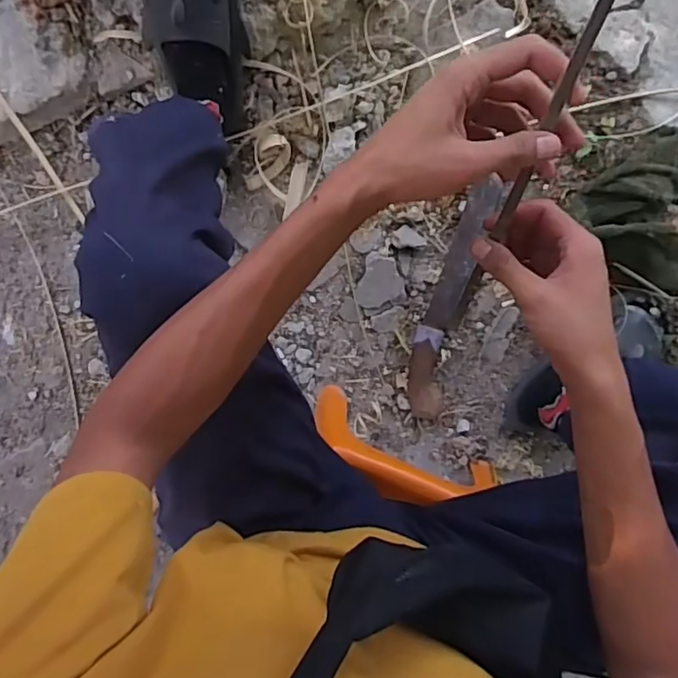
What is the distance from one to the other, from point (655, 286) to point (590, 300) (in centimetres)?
52.7

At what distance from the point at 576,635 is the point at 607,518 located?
141 mm

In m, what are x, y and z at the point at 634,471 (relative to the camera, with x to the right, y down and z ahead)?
(0.223, 0.100, 0.426)

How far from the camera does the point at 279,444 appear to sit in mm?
601

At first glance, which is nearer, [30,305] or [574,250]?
[574,250]

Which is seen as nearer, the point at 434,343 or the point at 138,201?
the point at 138,201

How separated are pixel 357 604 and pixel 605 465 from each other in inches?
8.51

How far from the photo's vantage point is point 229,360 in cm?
41.3

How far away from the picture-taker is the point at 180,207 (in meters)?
0.473

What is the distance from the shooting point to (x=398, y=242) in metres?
0.911

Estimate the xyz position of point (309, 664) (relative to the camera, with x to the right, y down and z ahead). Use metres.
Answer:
(-0.018, 0.200, 0.348)

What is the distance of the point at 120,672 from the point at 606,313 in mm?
402

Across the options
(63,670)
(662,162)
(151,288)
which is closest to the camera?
(63,670)

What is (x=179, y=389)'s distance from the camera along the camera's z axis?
1.313 ft

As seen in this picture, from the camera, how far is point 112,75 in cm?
87.5

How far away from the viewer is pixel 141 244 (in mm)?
425

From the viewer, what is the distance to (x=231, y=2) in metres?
0.752

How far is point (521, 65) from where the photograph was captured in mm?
357

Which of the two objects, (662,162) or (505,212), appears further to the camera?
(662,162)

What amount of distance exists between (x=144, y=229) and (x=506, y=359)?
0.685 meters

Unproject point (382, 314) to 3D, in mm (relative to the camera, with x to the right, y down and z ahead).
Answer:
(72, -42, 946)

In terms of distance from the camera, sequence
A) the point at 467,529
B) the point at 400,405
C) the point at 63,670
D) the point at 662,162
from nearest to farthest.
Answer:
the point at 63,670 → the point at 467,529 → the point at 662,162 → the point at 400,405

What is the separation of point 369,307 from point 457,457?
30.4cm
